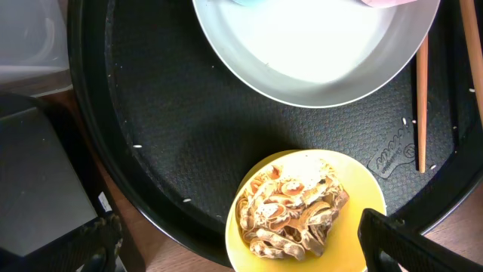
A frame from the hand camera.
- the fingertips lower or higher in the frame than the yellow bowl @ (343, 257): Higher
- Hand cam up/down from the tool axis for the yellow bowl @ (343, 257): Down
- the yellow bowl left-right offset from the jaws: Right 84 mm
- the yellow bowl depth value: 200 mm
